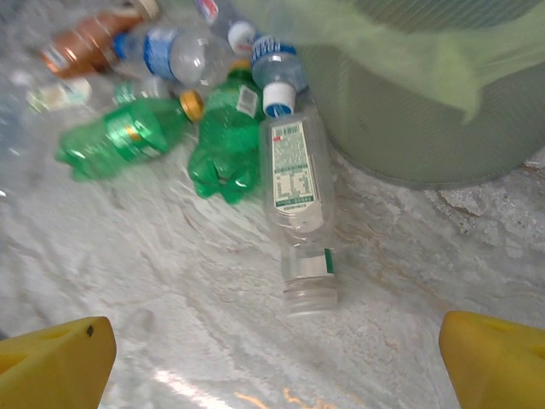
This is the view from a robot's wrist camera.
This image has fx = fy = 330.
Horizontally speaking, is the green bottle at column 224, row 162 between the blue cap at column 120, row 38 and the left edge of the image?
No.
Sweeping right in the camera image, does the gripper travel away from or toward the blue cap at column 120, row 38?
Away from.
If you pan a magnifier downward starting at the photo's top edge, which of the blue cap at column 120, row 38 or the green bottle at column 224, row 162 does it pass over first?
The blue cap.
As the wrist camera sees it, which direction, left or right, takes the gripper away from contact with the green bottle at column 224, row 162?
Right.
